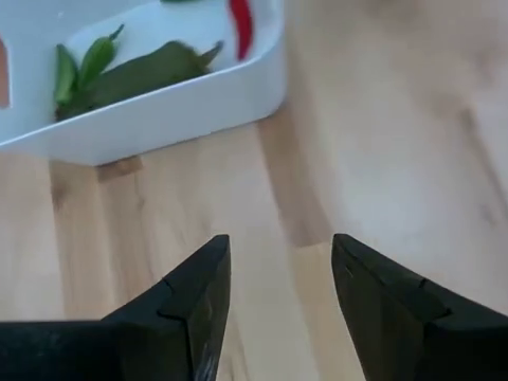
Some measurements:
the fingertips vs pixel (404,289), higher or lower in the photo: Higher.
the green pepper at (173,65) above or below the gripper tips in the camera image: Above.
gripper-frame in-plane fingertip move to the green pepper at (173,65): 0.061 metres to the left, 0.056 metres up.
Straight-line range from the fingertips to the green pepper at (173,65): 0.169 metres.
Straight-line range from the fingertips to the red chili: 0.196 metres.
